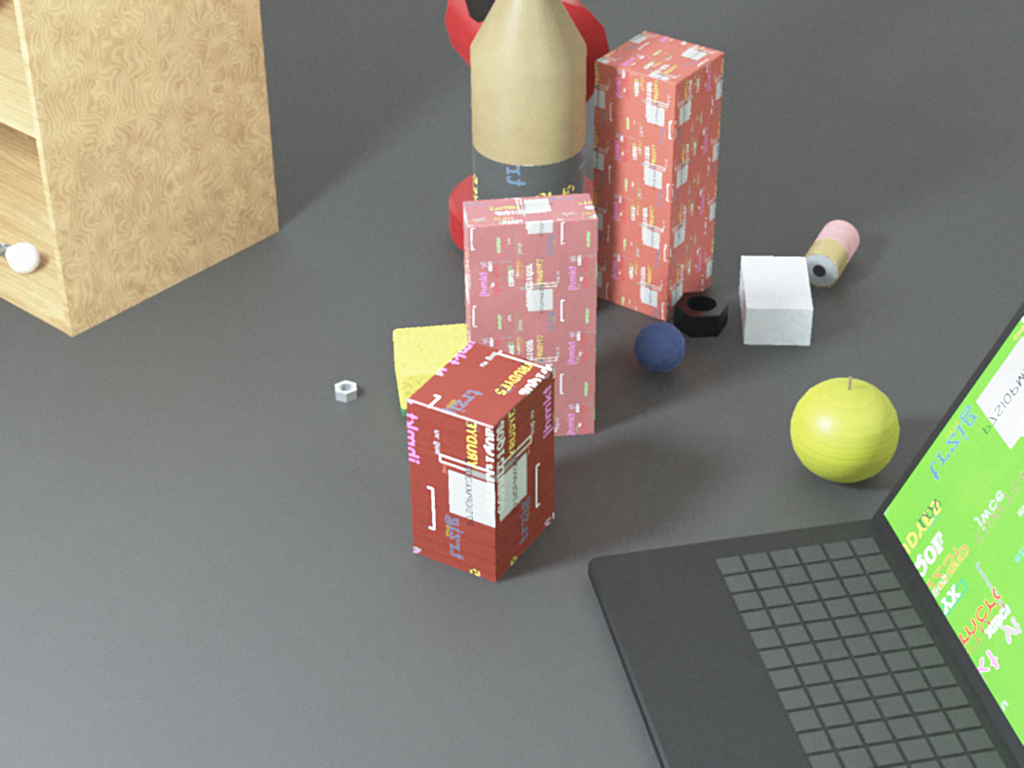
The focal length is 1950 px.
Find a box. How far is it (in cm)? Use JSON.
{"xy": [482, 459], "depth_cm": 126.4}
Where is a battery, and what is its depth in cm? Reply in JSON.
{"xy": [831, 253], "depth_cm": 161.7}
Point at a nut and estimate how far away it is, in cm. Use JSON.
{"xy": [346, 391], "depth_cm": 149.5}
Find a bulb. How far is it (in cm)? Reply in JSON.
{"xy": [20, 256], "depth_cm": 163.5}
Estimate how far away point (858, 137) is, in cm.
186.2
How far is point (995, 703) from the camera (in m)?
1.19
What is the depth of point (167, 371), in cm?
153.5
